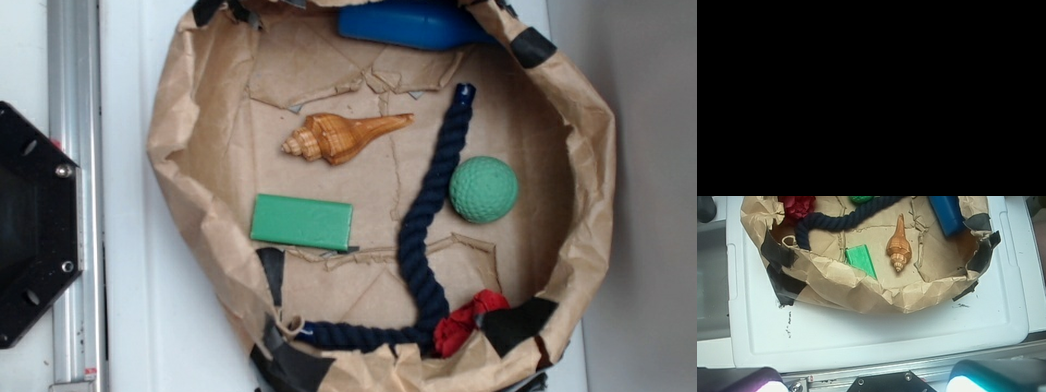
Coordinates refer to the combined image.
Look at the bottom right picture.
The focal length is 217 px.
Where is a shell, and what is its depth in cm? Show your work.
Pixel: (898, 246)
Endpoints: (886, 246), (908, 241)
Size in the image = √((908 − 886)² + (246 − 241)²) = 23 px
True size ≈ 2.6 cm
Distance = focal length × true size ÷ size in the image = 217 × 2.6 ÷ 23 = 24.5 cm
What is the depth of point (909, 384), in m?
0.240
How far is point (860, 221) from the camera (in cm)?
27.1
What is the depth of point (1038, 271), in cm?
26.8
